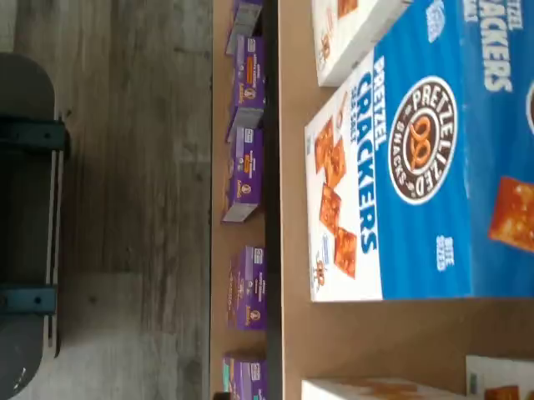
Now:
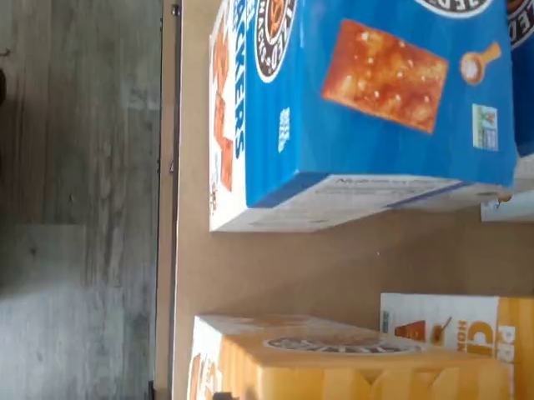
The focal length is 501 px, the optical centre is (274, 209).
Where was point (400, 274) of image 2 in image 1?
[483, 338]
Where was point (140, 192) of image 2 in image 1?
[191, 241]
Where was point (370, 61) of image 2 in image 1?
[525, 208]
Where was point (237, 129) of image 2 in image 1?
[364, 228]
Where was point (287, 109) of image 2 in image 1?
[448, 238]
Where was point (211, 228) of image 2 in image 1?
[314, 299]
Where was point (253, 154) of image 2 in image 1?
[392, 257]
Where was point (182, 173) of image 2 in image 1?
[285, 249]
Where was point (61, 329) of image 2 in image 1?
[119, 375]
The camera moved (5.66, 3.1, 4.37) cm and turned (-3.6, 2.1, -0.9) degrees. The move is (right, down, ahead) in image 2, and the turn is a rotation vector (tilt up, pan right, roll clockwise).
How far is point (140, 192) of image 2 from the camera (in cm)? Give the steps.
Same point in image 1: (191, 241)
Lens distortion: small
With the camera's turn undone = (191, 241) rotated by (3.6, -2.1, 0.9) degrees = (172, 208)
Shift in x = 172 − 140 = 32 px
Pixels from centre = 172 − 274 = -102 px
Depth = (focal length × move right − pixels from centre × move ahead) / shift = (501 × 5.66 − (-102) × 4.37) / 32 = (2835.66 − (-445.74)) / 32 = 3281.4 / 32 = 102.5 cm
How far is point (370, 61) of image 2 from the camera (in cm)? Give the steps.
Same point in image 1: (525, 208)
Lens distortion: small
With the camera's turn undone = (525, 208) rotated by (3.6, -2.1, 0.9) degrees = (503, 181)
Shift in x = 503 − 370 = 133 px
Pixels from centre = 503 − 274 = 229 px
Depth = (focal length × move right − pixels from centre × move ahead) / shift = (501 × 5.66 − 229 × 4.37) / 133 = (2835.66 − 1000.73) / 133 = 1834.93 / 133 = 13.8 cm
